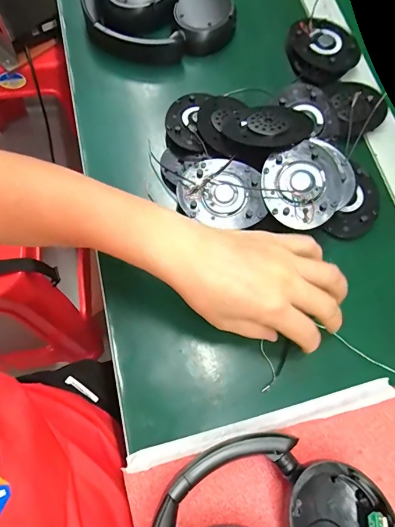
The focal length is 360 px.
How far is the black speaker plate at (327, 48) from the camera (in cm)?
41.2
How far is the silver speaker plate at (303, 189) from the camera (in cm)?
33.5
